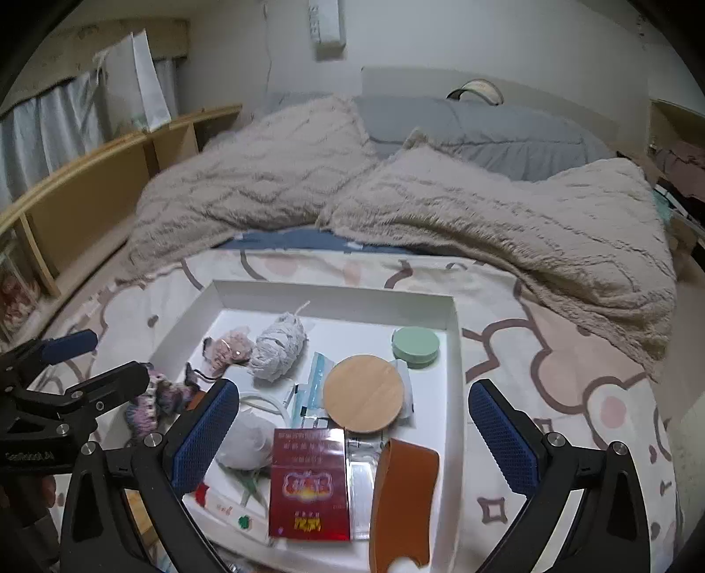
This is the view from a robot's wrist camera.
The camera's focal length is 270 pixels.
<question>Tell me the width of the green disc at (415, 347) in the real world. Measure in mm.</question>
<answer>50 millimetres</answer>
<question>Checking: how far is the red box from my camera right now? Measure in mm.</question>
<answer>157 millimetres</answer>
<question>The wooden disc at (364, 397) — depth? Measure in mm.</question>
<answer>210 millimetres</answer>
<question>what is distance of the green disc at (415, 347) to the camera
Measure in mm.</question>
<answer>273 millimetres</answer>
